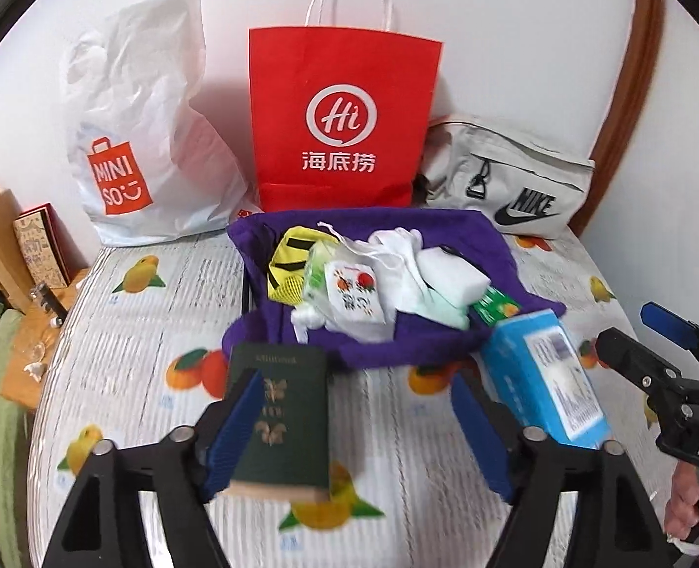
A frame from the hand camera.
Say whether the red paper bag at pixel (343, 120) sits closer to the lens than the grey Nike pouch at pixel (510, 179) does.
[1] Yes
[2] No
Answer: 1
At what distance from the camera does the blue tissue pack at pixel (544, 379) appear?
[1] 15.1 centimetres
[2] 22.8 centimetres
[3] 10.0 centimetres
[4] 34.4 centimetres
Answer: 2
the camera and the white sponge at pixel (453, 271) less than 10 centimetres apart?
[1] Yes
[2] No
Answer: 2
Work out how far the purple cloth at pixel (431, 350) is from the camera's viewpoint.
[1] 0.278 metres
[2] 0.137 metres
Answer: 1
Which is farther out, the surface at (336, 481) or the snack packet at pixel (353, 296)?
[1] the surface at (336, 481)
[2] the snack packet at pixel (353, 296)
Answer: 2
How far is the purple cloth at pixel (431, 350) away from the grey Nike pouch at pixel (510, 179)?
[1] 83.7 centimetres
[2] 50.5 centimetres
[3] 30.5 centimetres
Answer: 3
